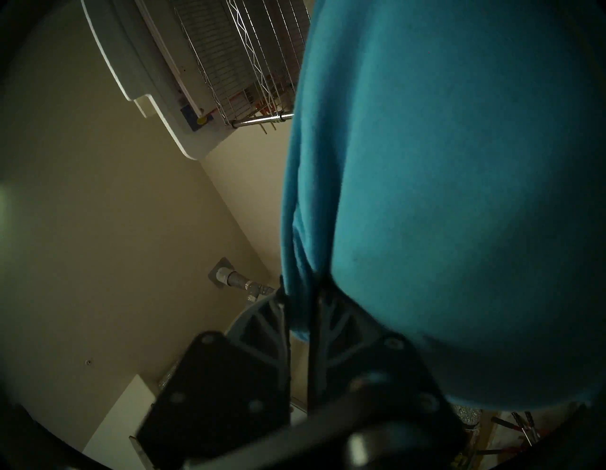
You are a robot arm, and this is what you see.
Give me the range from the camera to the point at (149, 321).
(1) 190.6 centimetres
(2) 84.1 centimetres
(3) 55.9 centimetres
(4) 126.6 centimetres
(1)
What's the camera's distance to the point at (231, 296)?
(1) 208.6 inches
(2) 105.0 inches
(2)
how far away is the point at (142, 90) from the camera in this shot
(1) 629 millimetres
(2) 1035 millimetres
(1)
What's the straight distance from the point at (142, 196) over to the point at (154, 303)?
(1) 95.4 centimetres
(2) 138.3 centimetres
(1)
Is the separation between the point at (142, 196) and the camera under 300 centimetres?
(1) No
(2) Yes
(2)
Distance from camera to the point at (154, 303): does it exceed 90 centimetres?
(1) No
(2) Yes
(2)
